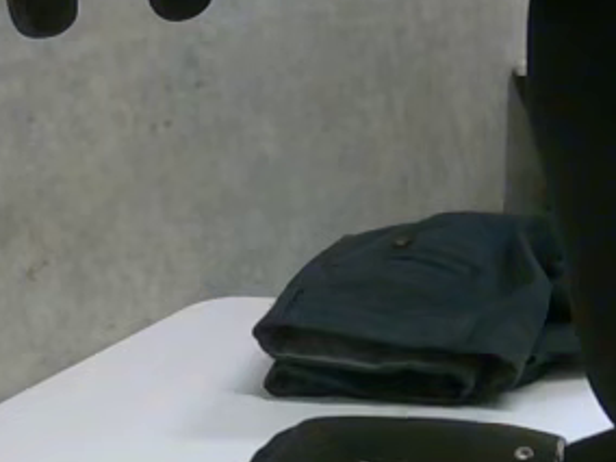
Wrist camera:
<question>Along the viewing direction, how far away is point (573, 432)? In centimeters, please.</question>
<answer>54.1</answer>
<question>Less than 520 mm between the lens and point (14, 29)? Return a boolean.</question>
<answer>False</answer>
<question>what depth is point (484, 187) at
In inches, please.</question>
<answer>66.1</answer>
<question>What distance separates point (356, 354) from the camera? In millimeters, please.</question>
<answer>609</answer>
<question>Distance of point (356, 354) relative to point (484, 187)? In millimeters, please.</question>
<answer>1122</answer>
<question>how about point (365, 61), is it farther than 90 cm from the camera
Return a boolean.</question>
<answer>True</answer>
